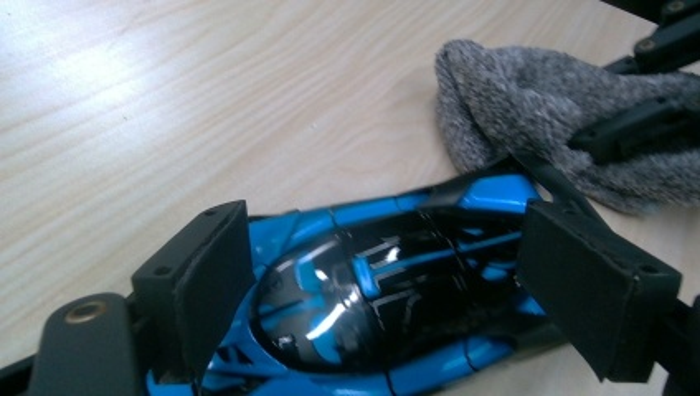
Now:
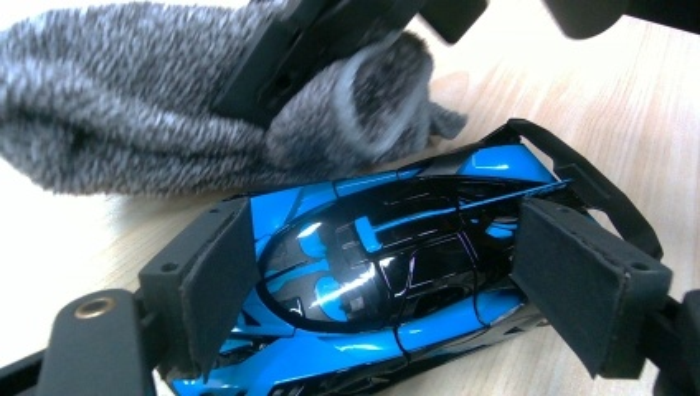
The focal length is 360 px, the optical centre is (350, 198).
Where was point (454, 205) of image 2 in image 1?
[453, 245]
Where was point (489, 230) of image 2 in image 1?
[485, 272]
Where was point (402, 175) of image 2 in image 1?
[400, 203]
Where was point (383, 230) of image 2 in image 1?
[381, 270]
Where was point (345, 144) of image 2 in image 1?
moved
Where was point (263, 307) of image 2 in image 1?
[256, 345]
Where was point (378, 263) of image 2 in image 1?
[374, 304]
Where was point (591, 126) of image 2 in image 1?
hidden
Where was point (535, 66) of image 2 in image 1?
hidden
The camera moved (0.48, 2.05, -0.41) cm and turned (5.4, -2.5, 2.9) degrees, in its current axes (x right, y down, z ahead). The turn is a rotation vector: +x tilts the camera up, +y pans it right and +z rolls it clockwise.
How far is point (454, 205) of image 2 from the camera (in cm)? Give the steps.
Same point in image 1: (453, 245)
Lens distortion: small
With the camera's turn undone = (453, 245) rotated by (-5.4, 2.5, -2.9) degrees = (475, 275)
Parallax in y = 275 - 205 = 70 px
Pixels from centre = 275 - 198 = 77 px
Depth = (focal length * move down - pixels from centre * move ahead) / parallax = (360 * 2.05 - 77 * (-0.41)) / 70 = (738 - (-31.57)) / 70 = 769.57 / 70 = 11.0 cm
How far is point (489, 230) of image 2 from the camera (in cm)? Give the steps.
Same point in image 1: (485, 272)
Lens distortion: small
With the camera's turn undone = (485, 272) rotated by (-5.4, 2.5, -2.9) degrees = (511, 302)
Parallax in y = 302 - 230 = 72 px
Pixels from centre = 302 - 198 = 104 px
Depth = (focal length * move down - pixels from centre * move ahead) / parallax = (360 * 2.05 - 104 * (-0.41)) / 72 = (738 - (-42.64)) / 72 = 780.64 / 72 = 10.8 cm
